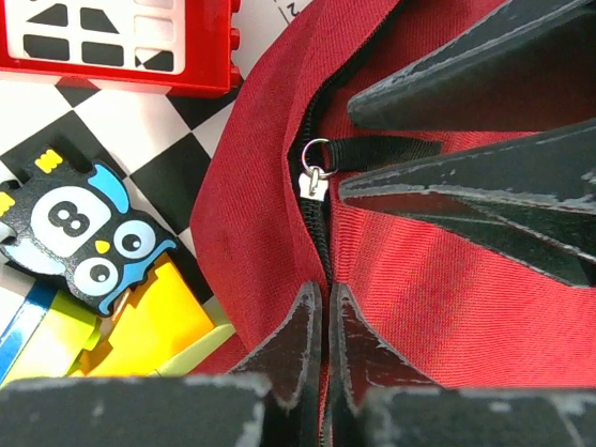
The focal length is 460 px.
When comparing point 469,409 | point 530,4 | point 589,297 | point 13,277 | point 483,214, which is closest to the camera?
point 469,409

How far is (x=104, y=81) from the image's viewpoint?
0.642 ft

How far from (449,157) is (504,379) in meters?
0.152

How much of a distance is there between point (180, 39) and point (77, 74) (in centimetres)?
5.6

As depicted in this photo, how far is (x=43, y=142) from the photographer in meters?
0.213

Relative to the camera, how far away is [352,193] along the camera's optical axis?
134 millimetres

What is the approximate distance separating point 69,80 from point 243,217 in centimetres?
9.5

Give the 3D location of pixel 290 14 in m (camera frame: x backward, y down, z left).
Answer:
(-0.242, -0.108, 0.003)

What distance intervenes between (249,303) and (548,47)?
118 millimetres

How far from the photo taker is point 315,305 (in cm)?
12.1

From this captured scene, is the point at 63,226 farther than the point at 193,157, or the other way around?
the point at 193,157

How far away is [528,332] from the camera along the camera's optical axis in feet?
0.708

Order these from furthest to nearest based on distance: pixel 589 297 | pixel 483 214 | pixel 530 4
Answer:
1. pixel 589 297
2. pixel 483 214
3. pixel 530 4

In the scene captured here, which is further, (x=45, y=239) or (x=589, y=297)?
(x=589, y=297)

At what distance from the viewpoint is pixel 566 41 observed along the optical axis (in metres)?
0.097

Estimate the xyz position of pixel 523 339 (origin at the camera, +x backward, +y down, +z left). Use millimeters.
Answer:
(-215, 56, -110)

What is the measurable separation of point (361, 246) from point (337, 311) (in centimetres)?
5.2

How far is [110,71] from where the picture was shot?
0.208 metres

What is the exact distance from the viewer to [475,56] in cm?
10.9

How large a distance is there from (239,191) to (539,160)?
107mm

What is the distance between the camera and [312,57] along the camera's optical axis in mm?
149

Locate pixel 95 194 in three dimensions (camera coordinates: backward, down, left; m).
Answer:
(-0.207, -0.013, 0.087)

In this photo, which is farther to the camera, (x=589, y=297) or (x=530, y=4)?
(x=589, y=297)
